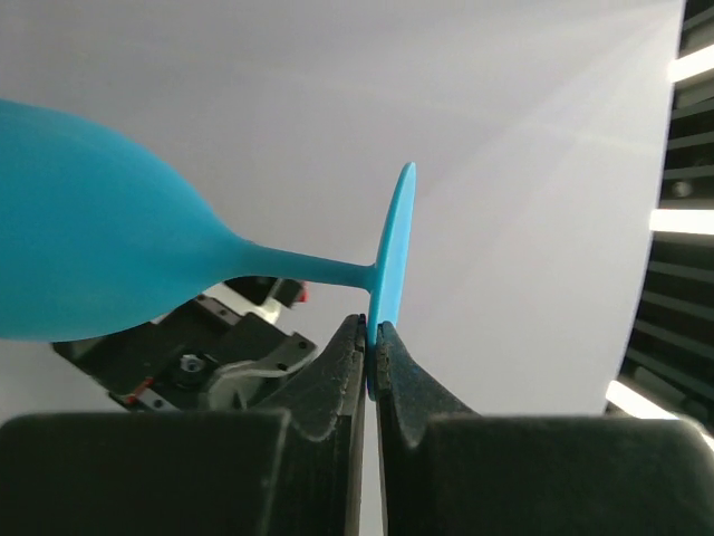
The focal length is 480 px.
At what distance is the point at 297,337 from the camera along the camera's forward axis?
340 millimetres

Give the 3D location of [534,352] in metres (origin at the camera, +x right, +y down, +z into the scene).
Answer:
(0.271, 0.128, 0.719)

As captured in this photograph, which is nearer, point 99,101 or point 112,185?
point 112,185

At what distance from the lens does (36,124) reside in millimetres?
136

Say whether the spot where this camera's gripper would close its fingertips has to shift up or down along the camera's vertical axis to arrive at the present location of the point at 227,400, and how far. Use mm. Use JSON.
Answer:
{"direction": "down", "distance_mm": 50}

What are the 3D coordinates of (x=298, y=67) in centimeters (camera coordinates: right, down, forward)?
(-8.1, -28.1, 68.0)

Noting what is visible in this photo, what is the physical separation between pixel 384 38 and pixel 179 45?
0.285m

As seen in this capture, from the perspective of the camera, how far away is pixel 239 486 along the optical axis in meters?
0.032

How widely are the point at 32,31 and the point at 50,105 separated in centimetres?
9.8

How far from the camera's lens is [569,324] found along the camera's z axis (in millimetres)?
714

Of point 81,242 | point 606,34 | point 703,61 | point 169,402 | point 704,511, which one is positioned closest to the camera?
point 704,511

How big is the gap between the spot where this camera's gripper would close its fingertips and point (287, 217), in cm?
57.3

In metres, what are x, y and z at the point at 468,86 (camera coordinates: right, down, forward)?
(0.156, -0.254, 0.672)

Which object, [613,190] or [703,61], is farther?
[703,61]

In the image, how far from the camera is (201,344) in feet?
1.107

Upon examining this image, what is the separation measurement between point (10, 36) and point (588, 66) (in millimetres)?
796

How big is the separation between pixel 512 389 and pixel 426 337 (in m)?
0.157

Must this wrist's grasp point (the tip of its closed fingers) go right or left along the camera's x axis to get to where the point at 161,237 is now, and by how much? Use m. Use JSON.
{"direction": "left", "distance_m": 0.059}

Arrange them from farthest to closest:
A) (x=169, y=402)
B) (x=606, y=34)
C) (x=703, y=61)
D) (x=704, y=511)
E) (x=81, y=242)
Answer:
(x=703, y=61), (x=606, y=34), (x=169, y=402), (x=81, y=242), (x=704, y=511)

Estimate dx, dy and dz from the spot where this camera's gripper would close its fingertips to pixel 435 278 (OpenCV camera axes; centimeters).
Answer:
(11.2, -0.4, 55.6)

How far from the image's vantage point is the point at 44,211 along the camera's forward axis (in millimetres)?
129

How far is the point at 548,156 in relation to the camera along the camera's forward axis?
2.230 ft

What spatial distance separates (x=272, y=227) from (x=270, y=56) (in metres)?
0.238

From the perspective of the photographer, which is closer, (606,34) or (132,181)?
(132,181)

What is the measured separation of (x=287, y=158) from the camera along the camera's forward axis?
69.5 cm

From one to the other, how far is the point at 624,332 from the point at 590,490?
79.6 centimetres

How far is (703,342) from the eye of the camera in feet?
5.827
